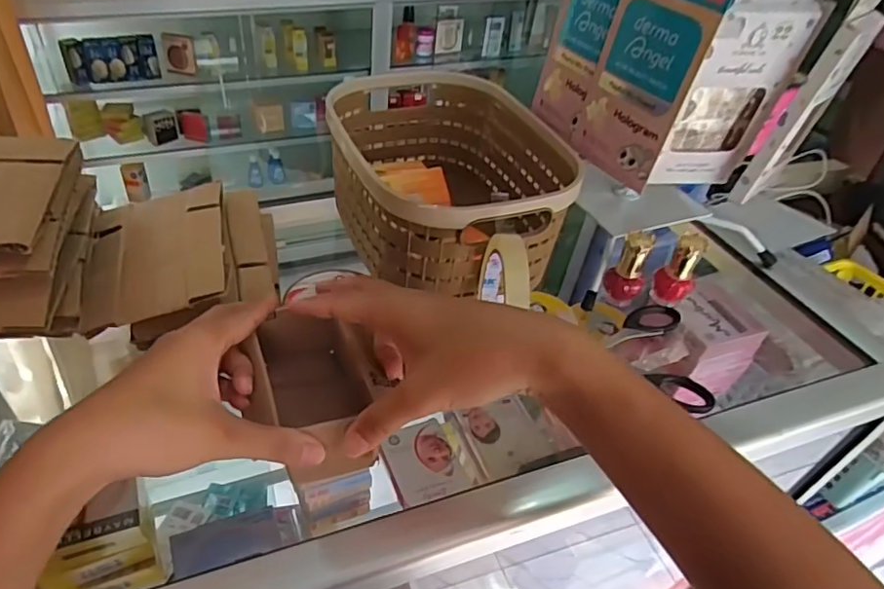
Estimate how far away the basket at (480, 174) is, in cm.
49.1
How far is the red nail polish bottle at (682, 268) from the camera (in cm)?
45.6
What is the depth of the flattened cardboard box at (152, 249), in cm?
42.2
